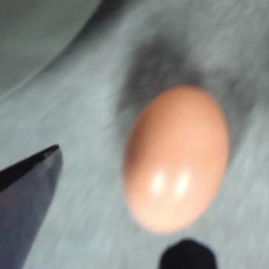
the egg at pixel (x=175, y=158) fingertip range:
0.3 inches.
